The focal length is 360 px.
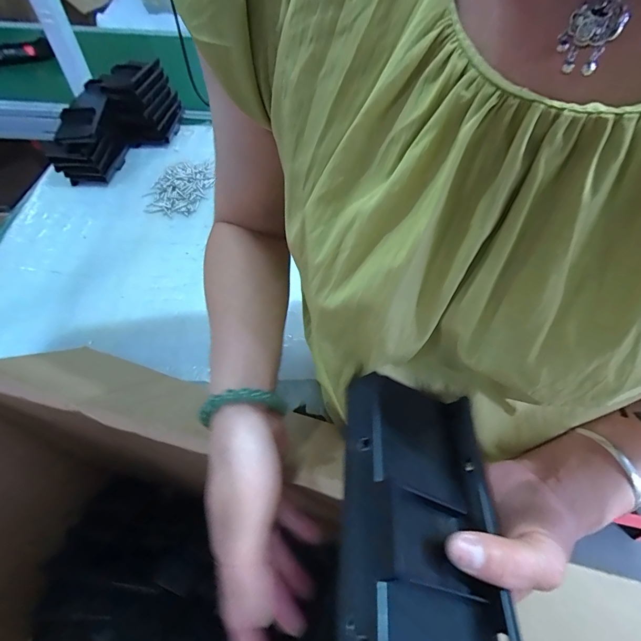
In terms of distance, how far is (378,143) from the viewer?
0.15 meters

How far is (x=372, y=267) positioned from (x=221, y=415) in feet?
0.47

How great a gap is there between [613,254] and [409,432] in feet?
0.55

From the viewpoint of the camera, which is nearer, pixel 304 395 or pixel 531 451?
pixel 531 451

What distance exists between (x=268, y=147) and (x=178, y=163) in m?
0.57

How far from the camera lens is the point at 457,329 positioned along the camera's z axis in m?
0.18

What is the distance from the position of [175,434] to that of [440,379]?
223 mm

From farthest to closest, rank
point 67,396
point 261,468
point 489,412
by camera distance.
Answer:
point 67,396
point 489,412
point 261,468

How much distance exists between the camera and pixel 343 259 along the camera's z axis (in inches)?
7.01

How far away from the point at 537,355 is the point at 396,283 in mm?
71

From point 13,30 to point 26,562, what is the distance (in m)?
1.41

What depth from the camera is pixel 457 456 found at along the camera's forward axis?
8.99 inches

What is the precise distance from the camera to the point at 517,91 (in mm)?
121

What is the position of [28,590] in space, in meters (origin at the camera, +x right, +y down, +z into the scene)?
(-0.388, 0.359, 0.475)

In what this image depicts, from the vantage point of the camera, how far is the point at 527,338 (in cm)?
16.0

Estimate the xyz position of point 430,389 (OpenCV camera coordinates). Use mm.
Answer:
(78, 49, 254)

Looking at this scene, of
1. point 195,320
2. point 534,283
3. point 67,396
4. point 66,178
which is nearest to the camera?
point 534,283

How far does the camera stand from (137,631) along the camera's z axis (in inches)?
18.38

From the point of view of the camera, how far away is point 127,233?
2.117 feet

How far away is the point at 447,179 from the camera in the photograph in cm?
13.8

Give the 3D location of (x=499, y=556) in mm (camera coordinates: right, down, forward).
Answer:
(82, 107, 163)

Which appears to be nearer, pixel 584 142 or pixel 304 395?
pixel 584 142

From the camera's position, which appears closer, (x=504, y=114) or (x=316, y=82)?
(x=504, y=114)
